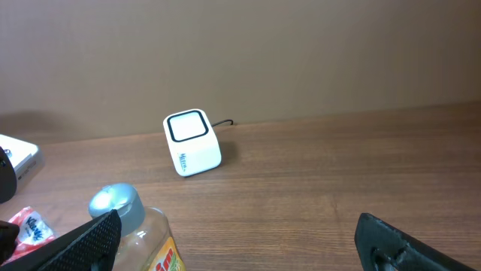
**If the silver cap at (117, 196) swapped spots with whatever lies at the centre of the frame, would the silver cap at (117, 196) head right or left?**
right

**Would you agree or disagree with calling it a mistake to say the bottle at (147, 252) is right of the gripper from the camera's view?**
agree

